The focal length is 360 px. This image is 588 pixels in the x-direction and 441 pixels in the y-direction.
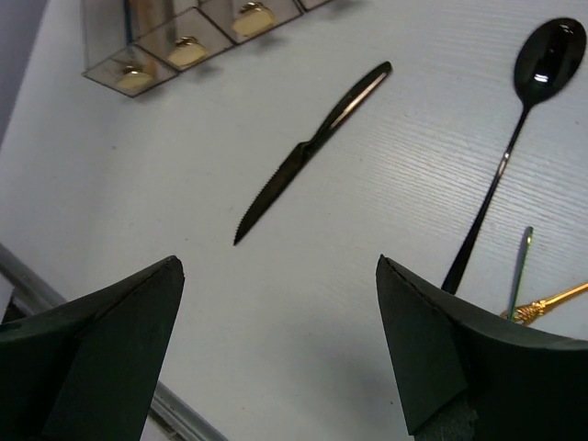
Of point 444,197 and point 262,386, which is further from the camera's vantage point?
point 262,386

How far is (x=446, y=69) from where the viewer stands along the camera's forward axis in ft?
0.943

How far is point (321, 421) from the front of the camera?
0.307 meters

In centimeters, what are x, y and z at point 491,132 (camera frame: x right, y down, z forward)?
(15.0, -7.1, 27.0)

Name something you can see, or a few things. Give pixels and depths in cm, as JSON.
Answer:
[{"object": "slim silvery-green handle", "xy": [519, 266], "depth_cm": 25.4}, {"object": "black spoon", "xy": [514, 138], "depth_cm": 26.2}, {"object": "black knife", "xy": [308, 152], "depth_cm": 33.1}, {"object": "gold fork handle", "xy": [551, 301], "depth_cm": 24.3}]

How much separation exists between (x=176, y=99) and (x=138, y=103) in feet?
0.204

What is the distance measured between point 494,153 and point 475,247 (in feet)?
0.236

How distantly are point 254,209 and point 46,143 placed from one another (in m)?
0.373

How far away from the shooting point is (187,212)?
389 mm

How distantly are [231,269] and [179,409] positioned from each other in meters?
0.159

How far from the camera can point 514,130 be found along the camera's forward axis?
26.2 centimetres

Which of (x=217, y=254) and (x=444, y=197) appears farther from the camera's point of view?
(x=217, y=254)

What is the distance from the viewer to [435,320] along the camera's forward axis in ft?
0.288

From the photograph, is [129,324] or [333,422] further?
[333,422]

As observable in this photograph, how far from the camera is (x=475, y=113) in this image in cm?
27.6

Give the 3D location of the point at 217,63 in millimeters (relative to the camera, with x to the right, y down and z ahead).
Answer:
(-84, -176, 389)

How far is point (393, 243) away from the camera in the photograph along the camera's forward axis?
11.58 inches

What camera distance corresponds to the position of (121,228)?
43.1 centimetres
